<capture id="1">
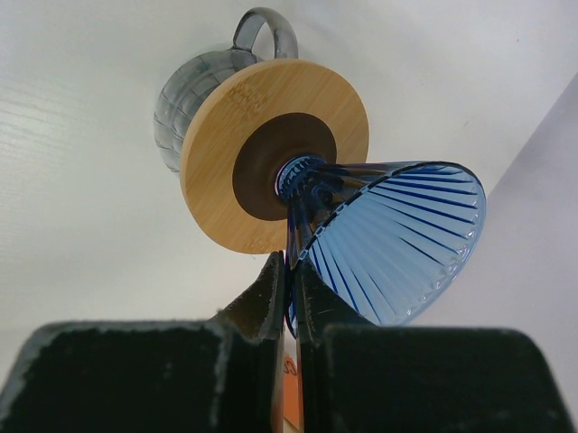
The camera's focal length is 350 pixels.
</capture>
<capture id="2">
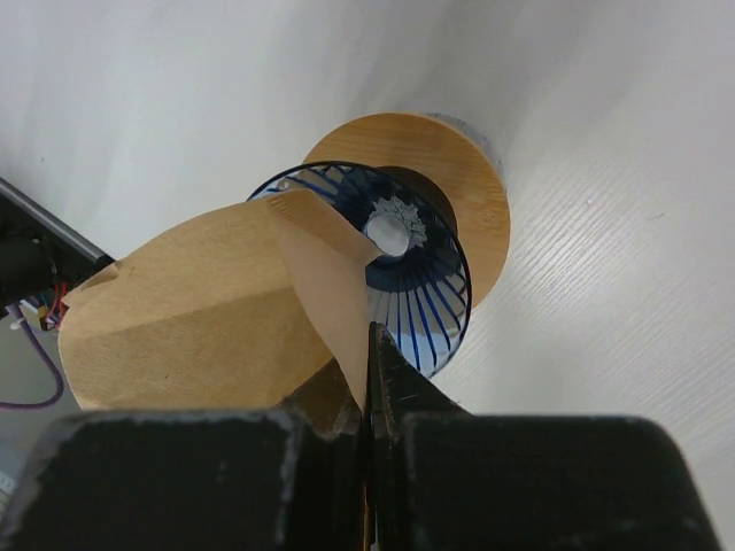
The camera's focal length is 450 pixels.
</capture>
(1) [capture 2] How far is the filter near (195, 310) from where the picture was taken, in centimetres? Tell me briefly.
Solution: The depth is 11.2 cm.
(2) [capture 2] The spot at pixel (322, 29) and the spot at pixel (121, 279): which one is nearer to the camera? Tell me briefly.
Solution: The spot at pixel (121, 279) is in front.
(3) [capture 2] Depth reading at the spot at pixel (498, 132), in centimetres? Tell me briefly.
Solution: Somewhere near 30.2 cm.
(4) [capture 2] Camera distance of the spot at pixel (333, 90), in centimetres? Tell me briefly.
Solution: Roughly 32.4 cm from the viewpoint.
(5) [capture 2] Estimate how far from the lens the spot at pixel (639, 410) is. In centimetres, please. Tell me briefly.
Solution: Close to 34.5 cm.
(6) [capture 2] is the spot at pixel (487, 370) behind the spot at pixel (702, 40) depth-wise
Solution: Yes.
